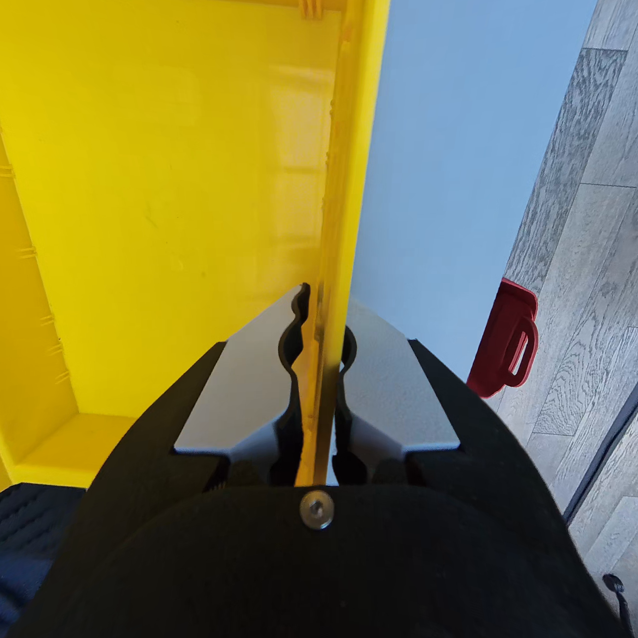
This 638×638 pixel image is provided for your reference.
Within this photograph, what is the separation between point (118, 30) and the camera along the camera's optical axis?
5.37 inches

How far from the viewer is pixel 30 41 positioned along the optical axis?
140mm

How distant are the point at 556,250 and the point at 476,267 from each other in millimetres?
965

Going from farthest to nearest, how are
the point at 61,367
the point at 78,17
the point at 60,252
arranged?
the point at 61,367 → the point at 60,252 → the point at 78,17

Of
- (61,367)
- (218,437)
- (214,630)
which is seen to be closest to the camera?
(214,630)

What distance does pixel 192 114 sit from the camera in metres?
0.149

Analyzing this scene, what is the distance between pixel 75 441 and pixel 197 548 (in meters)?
0.231

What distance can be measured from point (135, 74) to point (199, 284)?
0.113m

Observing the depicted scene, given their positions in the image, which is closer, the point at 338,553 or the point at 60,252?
the point at 338,553

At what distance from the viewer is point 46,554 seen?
0.285 m

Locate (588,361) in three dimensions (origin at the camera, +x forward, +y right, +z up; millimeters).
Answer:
(1012, 968, -147)

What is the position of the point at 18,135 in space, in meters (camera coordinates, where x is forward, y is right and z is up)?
(0.157, -0.166, 0.103)

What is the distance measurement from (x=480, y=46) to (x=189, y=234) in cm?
18.2

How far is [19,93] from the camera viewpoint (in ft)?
0.489

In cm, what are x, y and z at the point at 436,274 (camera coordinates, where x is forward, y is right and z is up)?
(17.9, 7.5, 2.9)

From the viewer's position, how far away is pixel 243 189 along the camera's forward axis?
0.533 ft

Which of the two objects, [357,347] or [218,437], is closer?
[218,437]

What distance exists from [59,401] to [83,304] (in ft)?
0.259

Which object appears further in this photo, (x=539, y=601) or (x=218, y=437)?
(x=218, y=437)

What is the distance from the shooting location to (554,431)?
3.729 ft

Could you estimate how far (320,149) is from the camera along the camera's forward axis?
15.2 cm

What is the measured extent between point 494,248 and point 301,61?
14.7 centimetres

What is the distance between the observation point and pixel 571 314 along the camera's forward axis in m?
0.950
